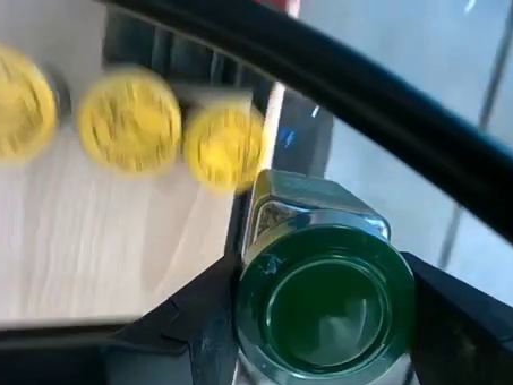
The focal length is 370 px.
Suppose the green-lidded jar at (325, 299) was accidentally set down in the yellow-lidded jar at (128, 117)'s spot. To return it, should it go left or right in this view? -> right
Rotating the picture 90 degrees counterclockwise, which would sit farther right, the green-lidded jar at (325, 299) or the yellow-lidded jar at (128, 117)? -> the green-lidded jar
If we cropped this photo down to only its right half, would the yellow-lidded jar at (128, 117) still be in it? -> no
